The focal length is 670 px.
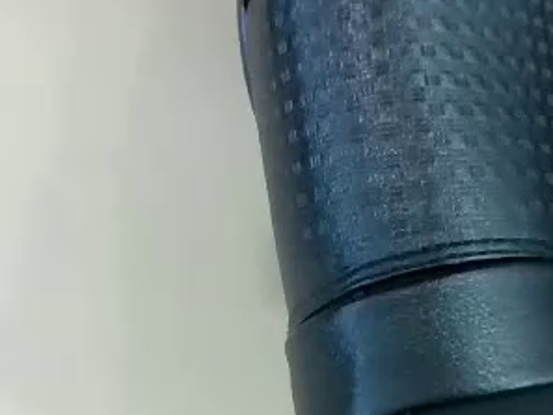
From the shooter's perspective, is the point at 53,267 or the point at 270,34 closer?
the point at 270,34

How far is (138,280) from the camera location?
0.244 metres

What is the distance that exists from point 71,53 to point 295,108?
0.132 metres

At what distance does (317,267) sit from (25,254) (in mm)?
172

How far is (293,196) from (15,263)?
0.561 ft

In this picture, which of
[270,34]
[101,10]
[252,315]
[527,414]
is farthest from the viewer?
[252,315]

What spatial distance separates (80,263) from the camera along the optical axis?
0.246 meters

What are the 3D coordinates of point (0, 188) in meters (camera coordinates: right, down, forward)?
(-0.103, -0.009, 0.241)

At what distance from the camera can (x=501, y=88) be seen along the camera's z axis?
0.348 ft

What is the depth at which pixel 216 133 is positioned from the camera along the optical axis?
22.2 cm

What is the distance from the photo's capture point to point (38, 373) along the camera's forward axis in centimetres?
26.6

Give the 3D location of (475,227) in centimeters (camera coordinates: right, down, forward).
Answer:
(3.0, 0.3, 10.0)

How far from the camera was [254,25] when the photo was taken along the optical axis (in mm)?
129

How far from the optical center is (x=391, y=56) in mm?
109

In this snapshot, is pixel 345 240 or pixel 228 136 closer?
pixel 345 240

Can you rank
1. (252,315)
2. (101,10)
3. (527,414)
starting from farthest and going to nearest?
(252,315) → (101,10) → (527,414)

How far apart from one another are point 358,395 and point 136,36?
0.508ft

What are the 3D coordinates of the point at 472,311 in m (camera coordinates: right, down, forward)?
(0.029, 0.015, 0.096)

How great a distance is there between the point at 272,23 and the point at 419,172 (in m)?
0.041

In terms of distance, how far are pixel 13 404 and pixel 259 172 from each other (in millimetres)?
154

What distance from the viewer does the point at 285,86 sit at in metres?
0.119

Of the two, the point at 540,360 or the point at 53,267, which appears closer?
the point at 540,360

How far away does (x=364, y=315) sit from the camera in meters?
0.103
